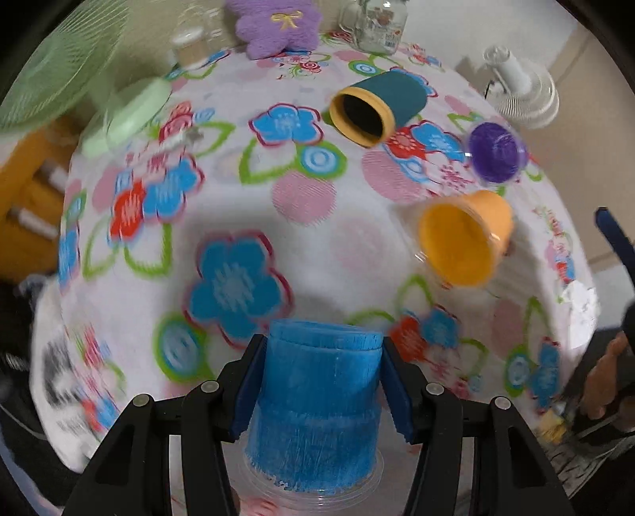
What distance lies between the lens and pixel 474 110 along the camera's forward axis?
0.262 meters

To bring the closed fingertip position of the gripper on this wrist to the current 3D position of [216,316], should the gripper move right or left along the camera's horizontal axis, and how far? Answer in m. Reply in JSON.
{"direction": "left", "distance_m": 0.077}

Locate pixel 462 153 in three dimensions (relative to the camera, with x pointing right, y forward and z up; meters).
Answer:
(0.172, 0.229, 0.147)

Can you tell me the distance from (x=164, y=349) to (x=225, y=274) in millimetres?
82

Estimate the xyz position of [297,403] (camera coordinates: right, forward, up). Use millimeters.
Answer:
(-9, 90, -52)

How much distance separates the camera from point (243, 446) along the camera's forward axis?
15.0 cm

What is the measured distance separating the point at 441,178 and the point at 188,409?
270 millimetres

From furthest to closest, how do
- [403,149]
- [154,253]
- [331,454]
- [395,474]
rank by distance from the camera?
[403,149] → [154,253] → [395,474] → [331,454]

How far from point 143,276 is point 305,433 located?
185 mm

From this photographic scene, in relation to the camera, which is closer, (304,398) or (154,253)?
(304,398)

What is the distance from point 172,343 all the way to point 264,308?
84mm

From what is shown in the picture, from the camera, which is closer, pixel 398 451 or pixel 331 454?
pixel 331 454

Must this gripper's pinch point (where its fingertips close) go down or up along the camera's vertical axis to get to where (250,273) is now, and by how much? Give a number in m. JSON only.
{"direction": "up", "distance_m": 0.037}

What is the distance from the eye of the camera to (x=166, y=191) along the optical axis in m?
0.194

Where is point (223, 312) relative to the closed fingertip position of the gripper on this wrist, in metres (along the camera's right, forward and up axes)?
(-0.072, 0.043, 0.008)

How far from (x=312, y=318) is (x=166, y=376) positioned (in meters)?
0.131

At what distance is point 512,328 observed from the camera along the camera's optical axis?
184 millimetres

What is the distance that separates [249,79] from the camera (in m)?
0.241

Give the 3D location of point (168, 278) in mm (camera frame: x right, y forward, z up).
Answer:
(-126, 176, -2)

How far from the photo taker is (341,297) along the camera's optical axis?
18.2cm

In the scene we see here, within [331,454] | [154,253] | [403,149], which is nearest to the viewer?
[331,454]

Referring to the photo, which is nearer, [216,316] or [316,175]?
[216,316]

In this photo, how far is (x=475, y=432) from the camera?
5.9cm

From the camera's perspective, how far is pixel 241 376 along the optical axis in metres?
0.084

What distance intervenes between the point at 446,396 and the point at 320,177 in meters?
0.193

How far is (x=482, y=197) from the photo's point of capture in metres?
0.149

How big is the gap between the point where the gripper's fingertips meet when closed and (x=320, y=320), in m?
0.046
